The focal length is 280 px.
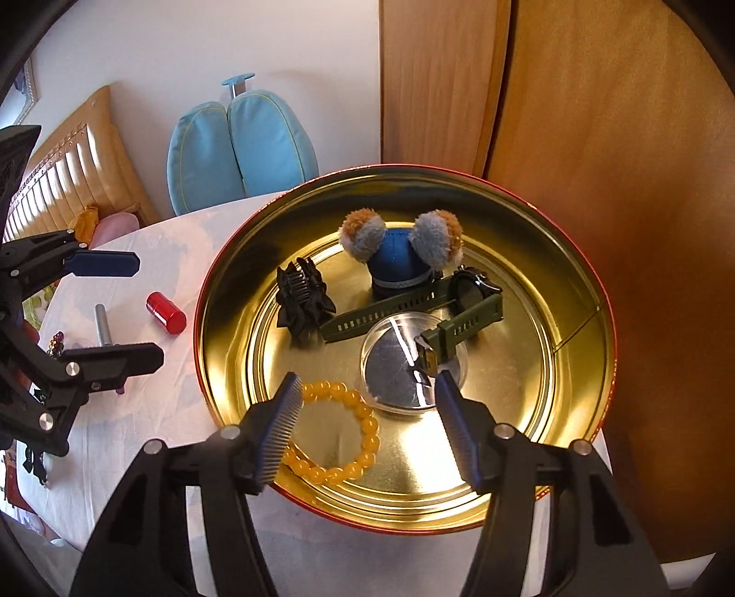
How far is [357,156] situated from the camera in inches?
41.46

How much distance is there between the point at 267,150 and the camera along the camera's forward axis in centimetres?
62.7

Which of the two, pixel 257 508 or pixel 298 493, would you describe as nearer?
pixel 298 493

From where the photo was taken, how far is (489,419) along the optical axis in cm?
8.2

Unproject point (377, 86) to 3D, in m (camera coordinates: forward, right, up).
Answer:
(0.802, 0.027, 0.808)

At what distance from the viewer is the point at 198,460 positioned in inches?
2.47

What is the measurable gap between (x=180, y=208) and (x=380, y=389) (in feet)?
2.570

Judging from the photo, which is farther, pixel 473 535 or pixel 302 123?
pixel 302 123

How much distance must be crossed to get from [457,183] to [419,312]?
4.89 inches

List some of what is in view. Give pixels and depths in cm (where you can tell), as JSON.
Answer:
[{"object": "clear round case", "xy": [404, 362]}, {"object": "red tube", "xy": [166, 315], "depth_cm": 21.7}, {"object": "black hair clip", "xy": [302, 302], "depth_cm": 21.2}, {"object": "bed", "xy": [69, 174]}, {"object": "blue cushion", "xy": [239, 147], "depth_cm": 61.4}, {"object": "green watch", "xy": [464, 294], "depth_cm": 21.6}]

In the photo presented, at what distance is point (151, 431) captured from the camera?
17.2 centimetres

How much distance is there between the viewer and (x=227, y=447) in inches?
2.64

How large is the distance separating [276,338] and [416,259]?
0.420 ft

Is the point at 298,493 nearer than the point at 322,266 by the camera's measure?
Yes

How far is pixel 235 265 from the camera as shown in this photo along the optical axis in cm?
18.8

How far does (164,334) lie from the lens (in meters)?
0.230

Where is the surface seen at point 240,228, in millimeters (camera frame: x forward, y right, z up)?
(182, -93, 56)
